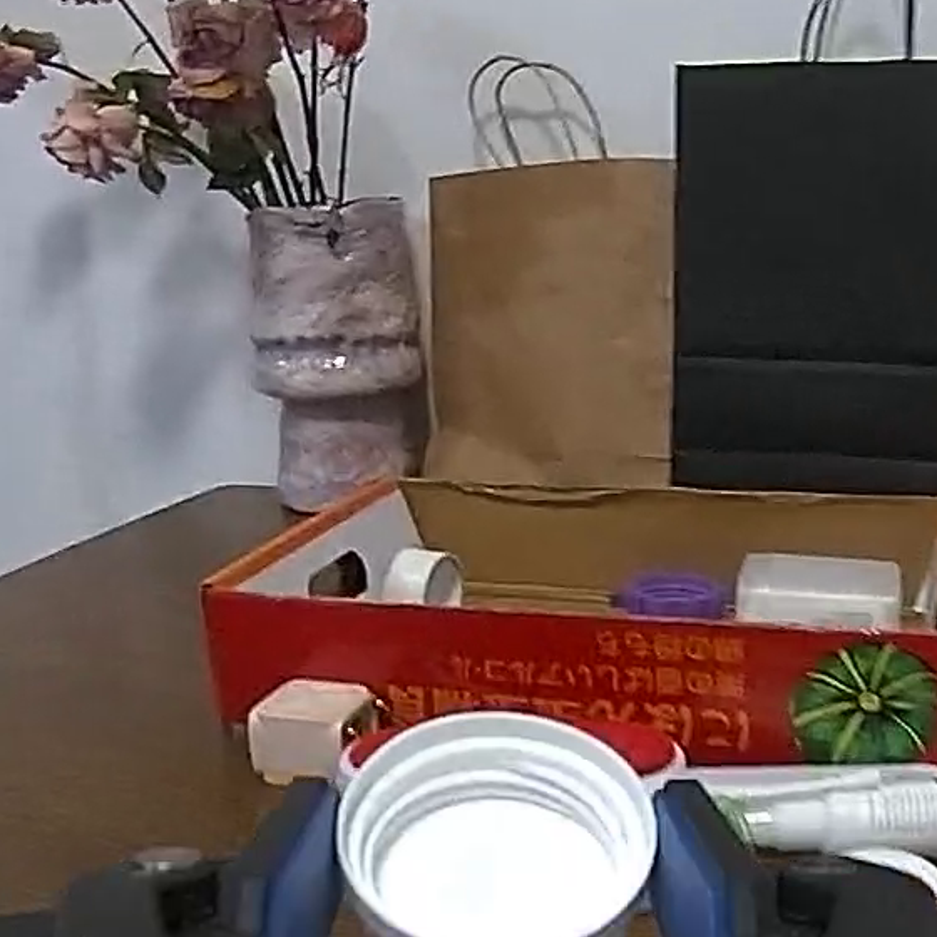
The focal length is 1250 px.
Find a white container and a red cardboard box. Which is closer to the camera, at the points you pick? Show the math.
White container: pixel (815, 586), depth ≈ 61.7 cm
Red cardboard box: pixel (576, 656), depth ≈ 49.3 cm
Depths: 49.3 < 61.7
Closer to the camera: red cardboard box
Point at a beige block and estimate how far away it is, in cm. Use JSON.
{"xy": [303, 725], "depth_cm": 49.6}
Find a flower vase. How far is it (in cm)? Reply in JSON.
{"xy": [328, 352], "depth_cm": 91.9}
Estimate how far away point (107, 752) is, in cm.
54.5
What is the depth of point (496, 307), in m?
0.93
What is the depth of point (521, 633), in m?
0.50
